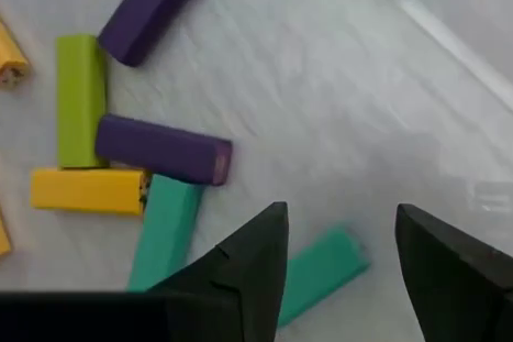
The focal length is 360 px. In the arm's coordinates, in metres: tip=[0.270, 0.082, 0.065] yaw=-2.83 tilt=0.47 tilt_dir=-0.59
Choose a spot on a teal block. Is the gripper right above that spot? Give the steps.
Teal block: pixel (321, 271)
Spot straight below the gripper: (373, 199)
Error right in the picture ≈ -0.023 m
Error up in the picture ≈ -0.033 m
Picture right, in the arm's axes = (cos(yaw), sin(yaw)) = (cos(-2.83), sin(-2.83)) = (-0.952, -0.307)
Picture up, in the arm's axes = (-sin(yaw), cos(yaw)) = (0.307, -0.952)
Move = error right × picture right + error up × picture up = -0.023 × (-0.952, -0.307) + (-0.033) × (0.307, -0.952) = (0.012, 0.038) m
Target = tip + move = (0.270, 0.082) + (0.012, 0.038) = (0.282, 0.120) m
Distance to move = √(0.012² + 0.038²) = 0.040 m
Lined up (within 0.02 m)? 0.040 ≥ 0.02, so no
